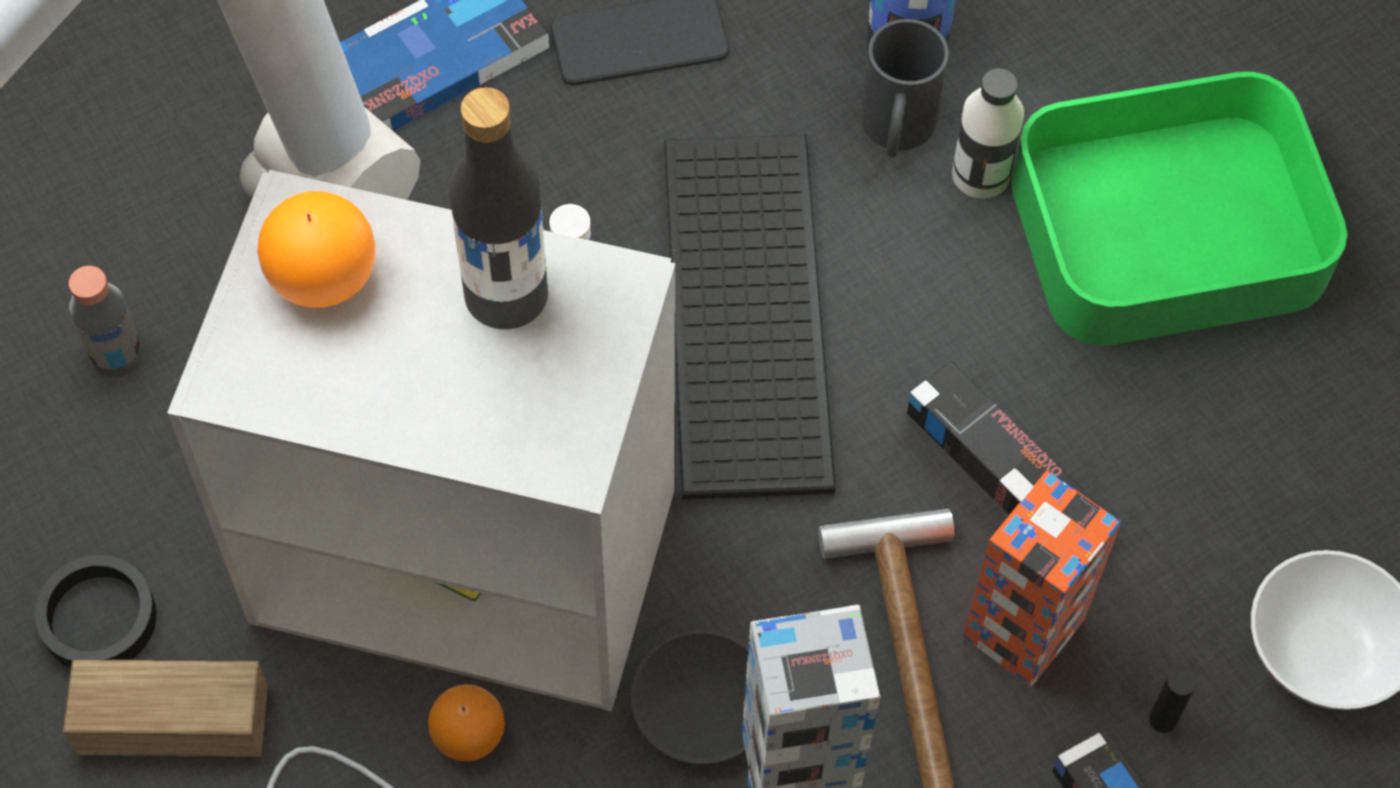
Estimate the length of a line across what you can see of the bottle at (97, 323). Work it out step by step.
Real size ≈ 4.4 cm
Endpoints: (78, 331), (128, 311)
Size in the image = sqrt((128 - 78)^2 + (331 - 311)^2) = 54 px
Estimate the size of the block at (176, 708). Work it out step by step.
Real size ≈ 15.4 cm
Endpoints: (66, 707), (264, 709)
Size in the image = sqrt((264 - 66)^2 + (709 - 707)^2) = 198 px
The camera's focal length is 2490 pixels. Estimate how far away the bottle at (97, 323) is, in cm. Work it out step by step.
Depth = focal length * real size / size in the image = 2490 * 4.4 / 54 = 202.9 cm
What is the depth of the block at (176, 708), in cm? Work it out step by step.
Depth = focal length * real size / size in the image = 2490 * 15.4 / 198 = 193.7 cm
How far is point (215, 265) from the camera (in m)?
2.21
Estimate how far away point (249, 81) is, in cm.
230.5
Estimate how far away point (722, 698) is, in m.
2.02
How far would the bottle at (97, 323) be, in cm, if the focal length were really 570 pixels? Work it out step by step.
Depth = focal length * real size / size in the image = 570 * 4.4 / 54 = 46.4 cm
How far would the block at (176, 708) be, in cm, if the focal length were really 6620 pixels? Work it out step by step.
Depth = focal length * real size / size in the image = 6620 * 15.4 / 198 = 514.9 cm
